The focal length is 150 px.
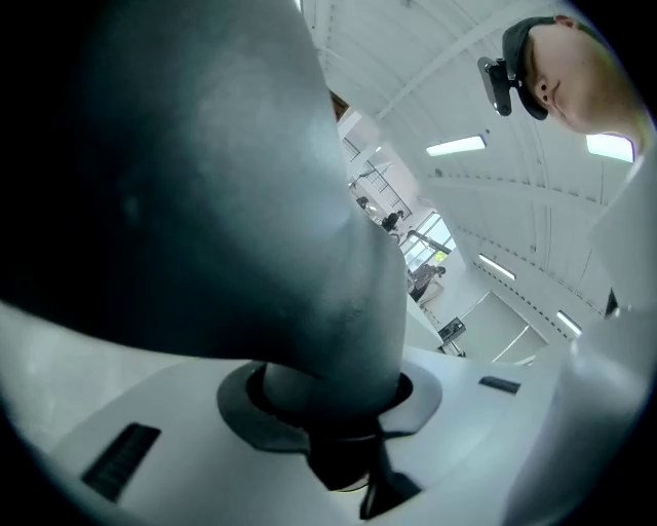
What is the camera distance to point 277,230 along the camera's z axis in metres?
0.078

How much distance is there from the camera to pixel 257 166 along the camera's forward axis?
0.073 m

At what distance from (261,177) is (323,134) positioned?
5.3 centimetres

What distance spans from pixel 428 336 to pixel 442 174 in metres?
3.764

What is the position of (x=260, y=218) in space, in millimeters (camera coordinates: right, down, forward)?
(-35, -22, 75)

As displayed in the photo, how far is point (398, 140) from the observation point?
119.41 inches

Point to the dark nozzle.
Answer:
[205, 186]

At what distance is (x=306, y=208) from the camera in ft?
0.276

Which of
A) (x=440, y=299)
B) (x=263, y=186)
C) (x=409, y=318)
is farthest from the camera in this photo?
(x=440, y=299)

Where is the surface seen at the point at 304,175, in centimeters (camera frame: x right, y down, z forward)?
(-1.4, -4.9, 8.2)

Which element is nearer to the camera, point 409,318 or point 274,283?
point 274,283

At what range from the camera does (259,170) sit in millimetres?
74

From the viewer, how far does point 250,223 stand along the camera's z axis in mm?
74

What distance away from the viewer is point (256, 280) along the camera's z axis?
0.075 meters

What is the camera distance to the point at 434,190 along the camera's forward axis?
3.574 meters

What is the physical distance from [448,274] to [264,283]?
761.3 centimetres

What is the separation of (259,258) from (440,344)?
4.684ft
